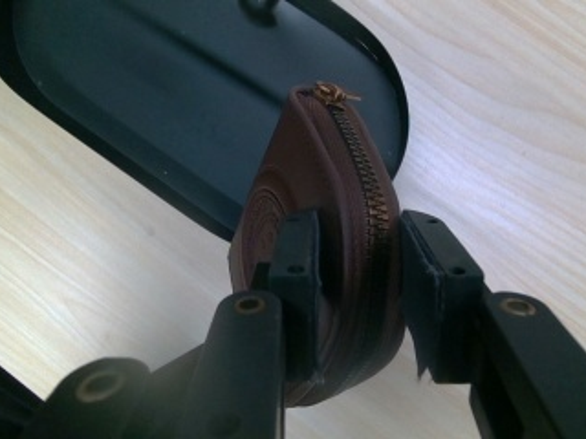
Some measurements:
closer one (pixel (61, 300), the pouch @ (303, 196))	The pouch @ (303, 196).
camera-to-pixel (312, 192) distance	120 millimeters.
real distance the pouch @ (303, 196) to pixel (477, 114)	173 millimeters.
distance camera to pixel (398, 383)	261 millimeters.
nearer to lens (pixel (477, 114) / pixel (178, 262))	Pixel (477, 114).
